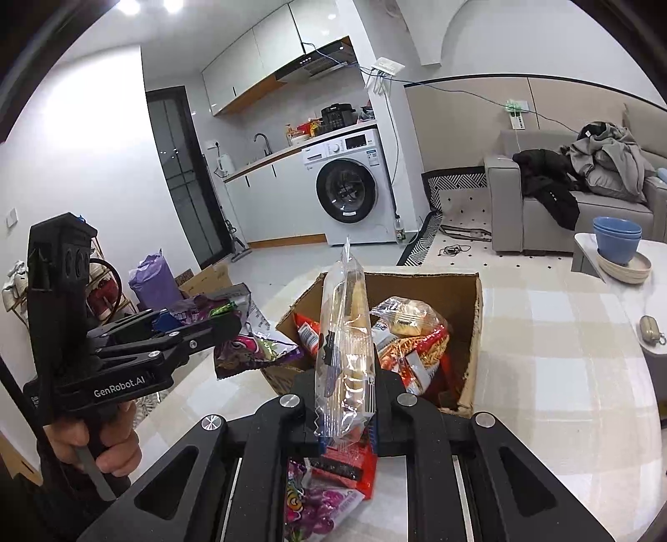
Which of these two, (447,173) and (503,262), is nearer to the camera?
(503,262)

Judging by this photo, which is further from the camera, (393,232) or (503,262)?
(393,232)

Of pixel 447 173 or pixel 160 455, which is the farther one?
pixel 447 173

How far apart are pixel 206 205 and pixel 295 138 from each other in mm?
1604

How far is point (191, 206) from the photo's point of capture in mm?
2908

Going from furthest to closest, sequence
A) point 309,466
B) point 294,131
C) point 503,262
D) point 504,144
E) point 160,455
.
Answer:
point 294,131, point 504,144, point 503,262, point 160,455, point 309,466

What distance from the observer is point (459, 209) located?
239.3 cm

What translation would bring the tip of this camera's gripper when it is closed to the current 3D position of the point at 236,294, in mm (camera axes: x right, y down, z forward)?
(-78, -32, 39)

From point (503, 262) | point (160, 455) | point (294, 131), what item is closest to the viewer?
point (160, 455)

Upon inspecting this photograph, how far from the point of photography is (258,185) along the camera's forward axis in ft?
9.444

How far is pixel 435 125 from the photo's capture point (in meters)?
2.115

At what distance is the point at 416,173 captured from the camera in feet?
6.777

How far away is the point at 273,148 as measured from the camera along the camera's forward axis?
322.5 cm

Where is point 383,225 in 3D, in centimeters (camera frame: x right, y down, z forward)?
(32.6, -52.9, 209.8)

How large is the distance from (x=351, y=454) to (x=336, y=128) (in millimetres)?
2662

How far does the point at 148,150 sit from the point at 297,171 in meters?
1.571

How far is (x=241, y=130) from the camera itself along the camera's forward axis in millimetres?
3282

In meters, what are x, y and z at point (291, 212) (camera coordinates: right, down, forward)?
(-0.626, -0.881, 2.828)

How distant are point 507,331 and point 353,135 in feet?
6.296

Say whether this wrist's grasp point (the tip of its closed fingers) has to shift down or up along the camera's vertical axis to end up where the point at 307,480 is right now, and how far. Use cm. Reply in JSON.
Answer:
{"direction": "down", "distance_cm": 15.6}

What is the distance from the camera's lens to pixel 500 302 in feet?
1.399

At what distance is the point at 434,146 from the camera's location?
88.20 inches

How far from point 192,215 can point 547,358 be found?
12.323ft

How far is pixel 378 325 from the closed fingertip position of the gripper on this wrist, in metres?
0.130

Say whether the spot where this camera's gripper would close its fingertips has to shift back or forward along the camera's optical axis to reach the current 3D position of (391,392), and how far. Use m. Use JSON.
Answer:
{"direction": "back", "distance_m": 0.044}

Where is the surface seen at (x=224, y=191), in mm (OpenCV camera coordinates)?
(-1763, -1419, 3254)

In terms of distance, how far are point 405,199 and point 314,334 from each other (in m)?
1.851
